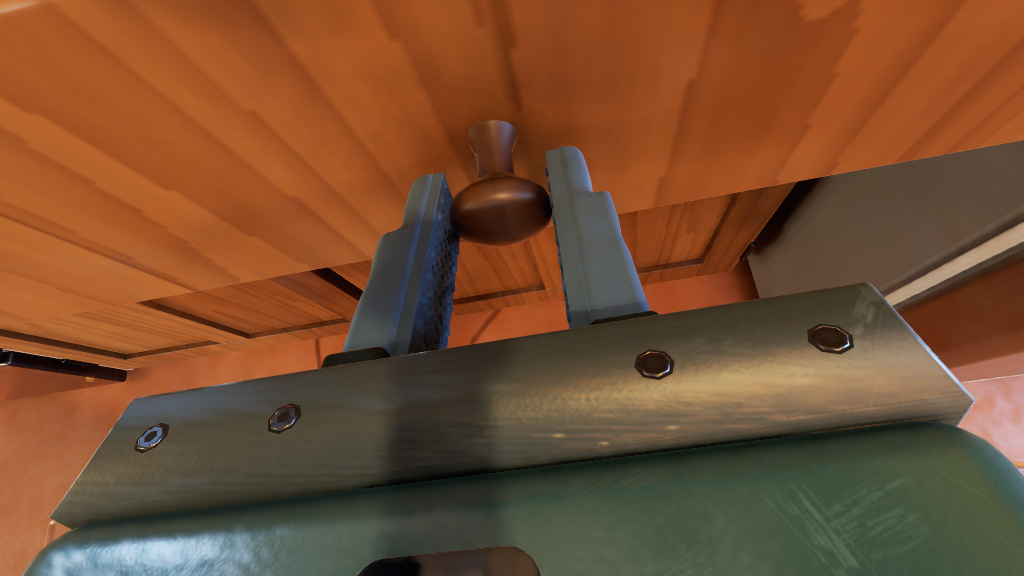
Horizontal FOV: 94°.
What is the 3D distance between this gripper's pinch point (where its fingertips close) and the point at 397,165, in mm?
35

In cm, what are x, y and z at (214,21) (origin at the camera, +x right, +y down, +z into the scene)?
(-6.3, -5.6, 10.1)

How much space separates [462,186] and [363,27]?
70 mm

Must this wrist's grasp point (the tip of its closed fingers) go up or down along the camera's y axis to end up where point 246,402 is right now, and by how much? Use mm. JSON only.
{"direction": "down", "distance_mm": 48}

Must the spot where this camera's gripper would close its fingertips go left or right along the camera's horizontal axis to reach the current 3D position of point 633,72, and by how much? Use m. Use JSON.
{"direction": "right", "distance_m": 0.036}

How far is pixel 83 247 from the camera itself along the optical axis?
181 millimetres

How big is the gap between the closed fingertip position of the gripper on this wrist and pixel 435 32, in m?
0.050

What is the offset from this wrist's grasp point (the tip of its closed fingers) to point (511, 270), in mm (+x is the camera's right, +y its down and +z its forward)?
(3, 5, 561)

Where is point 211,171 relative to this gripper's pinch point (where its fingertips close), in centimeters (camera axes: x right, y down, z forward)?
(-8.9, -0.5, -0.2)

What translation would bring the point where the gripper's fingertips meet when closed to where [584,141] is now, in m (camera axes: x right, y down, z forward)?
(0.027, -0.017, 0.005)

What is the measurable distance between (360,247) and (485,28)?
0.399 feet

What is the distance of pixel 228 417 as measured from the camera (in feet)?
0.225

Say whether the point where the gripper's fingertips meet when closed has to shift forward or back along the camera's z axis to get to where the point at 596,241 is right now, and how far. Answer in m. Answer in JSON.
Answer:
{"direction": "back", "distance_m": 0.048}

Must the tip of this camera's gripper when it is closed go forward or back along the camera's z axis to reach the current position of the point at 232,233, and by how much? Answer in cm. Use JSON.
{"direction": "forward", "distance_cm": 3.4}

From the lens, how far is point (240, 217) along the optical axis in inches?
6.85

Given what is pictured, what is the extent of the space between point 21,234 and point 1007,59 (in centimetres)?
32.3

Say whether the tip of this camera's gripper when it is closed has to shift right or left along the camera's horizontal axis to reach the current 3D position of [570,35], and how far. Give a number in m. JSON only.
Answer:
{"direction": "right", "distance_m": 0.017}

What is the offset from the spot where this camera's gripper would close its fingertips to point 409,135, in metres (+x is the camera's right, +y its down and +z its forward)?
(-0.027, -0.015, -0.007)

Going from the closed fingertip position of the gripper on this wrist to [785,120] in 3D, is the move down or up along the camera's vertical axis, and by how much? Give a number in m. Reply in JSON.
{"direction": "up", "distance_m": 0.024}

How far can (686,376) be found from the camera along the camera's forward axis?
58mm
